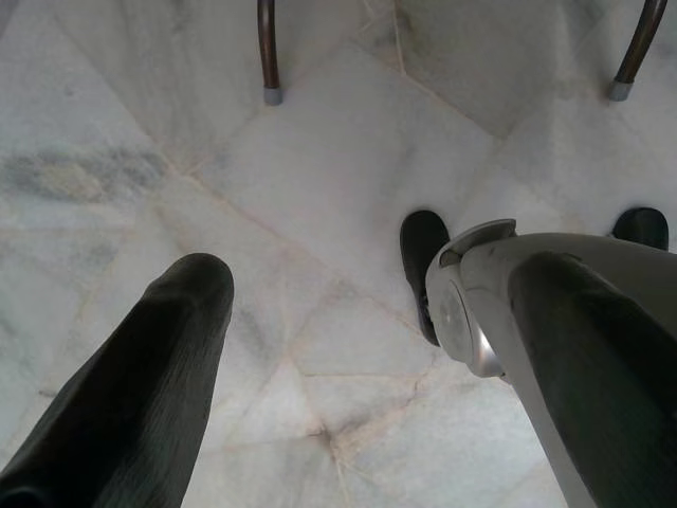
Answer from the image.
How much distance separates the camera from the surface at [557, 378]? Roughly is fine.
82 millimeters or so.
Camera distance of the surface at [302, 266]? Roughly is fine.
The surface at [302, 266] sits about 608 millimeters away.
Let me know the depth of the surface at [129, 30]. Roughly is fine.
Its depth is about 603 millimeters.
